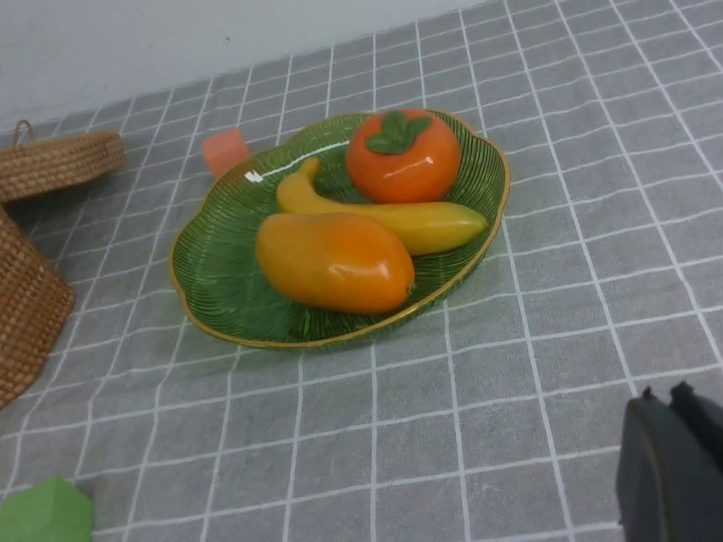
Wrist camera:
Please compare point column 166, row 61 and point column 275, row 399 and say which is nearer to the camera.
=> Point column 275, row 399.
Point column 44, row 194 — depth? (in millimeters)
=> 720 mm.
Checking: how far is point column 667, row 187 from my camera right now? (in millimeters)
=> 457 mm.
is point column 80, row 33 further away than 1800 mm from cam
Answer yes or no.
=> No.
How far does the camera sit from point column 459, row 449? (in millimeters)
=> 366 mm.
